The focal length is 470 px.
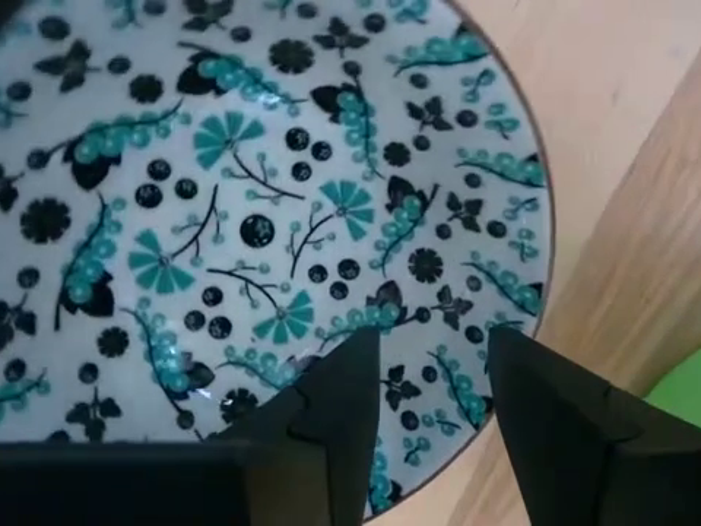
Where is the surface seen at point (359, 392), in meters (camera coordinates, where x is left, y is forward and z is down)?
(-0.002, 0.077, 0.021)

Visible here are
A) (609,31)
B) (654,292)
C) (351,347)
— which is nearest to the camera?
(351,347)

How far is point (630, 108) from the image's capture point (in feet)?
0.458

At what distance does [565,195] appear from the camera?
0.482 feet

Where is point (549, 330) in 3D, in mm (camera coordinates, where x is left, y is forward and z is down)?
(-70, 160, 24)

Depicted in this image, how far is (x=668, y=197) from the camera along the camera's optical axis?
146 millimetres

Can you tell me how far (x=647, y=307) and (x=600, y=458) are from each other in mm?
123

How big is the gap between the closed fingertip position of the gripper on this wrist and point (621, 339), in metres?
0.093

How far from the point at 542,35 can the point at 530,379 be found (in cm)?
10.7

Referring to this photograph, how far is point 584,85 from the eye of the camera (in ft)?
0.454

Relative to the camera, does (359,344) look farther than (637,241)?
No

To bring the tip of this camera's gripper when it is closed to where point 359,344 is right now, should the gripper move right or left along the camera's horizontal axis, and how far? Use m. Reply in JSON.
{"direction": "left", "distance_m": 0.018}

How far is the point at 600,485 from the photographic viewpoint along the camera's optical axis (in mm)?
58

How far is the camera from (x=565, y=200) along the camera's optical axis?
148 mm

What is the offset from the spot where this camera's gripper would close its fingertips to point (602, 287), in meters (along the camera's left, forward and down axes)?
(-0.066, 0.047, -0.012)

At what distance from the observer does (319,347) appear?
0.138 metres

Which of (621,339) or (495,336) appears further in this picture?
(621,339)

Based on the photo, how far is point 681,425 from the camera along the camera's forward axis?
59 mm

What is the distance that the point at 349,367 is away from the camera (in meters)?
0.082

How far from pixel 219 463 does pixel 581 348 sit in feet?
0.515

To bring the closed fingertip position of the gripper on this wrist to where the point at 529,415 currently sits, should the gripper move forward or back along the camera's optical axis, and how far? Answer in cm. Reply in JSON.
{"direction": "back", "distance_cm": 2.8}

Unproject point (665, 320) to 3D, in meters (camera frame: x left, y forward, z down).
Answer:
(-0.112, 0.158, 0.021)

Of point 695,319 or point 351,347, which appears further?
point 695,319

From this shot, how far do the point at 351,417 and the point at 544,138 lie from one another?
11.2cm

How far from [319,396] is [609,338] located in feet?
0.432

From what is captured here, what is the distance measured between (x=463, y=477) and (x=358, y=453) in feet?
0.388

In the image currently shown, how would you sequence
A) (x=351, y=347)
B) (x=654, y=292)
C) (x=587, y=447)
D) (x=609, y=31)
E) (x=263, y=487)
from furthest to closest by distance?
(x=654, y=292) → (x=609, y=31) → (x=351, y=347) → (x=587, y=447) → (x=263, y=487)
